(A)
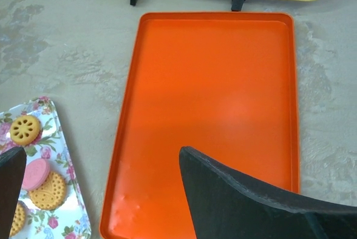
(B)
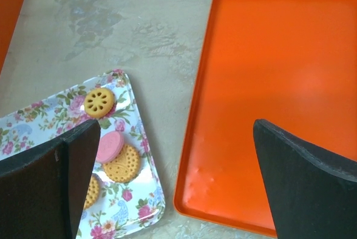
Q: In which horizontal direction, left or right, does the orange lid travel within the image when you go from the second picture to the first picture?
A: Left
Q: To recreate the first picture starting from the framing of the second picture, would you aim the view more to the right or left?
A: Right
